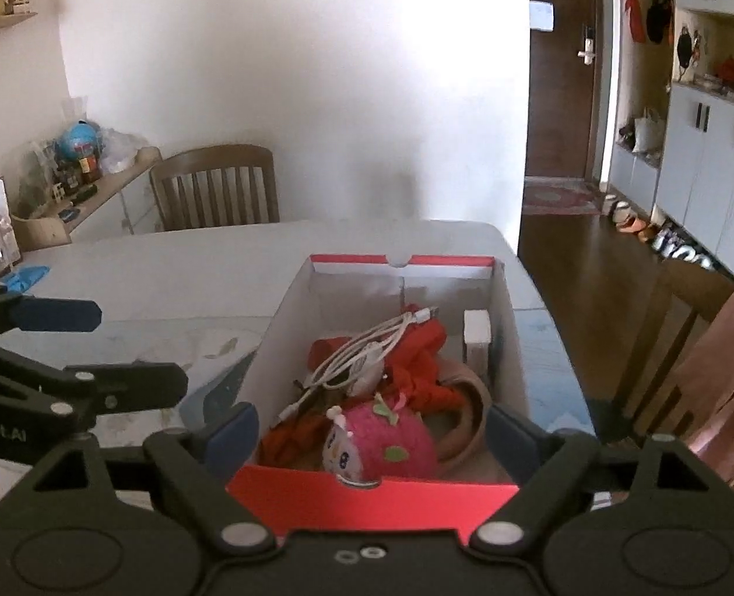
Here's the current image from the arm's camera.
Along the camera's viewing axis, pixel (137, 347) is 534 millimeters out.
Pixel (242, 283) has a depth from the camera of 647 millimeters.
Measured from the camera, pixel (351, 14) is 1127 millimeters away.
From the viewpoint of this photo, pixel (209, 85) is 1249 millimeters away.
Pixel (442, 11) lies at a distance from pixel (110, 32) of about 1133 millimeters.
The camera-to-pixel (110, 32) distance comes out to 1104 millimeters.
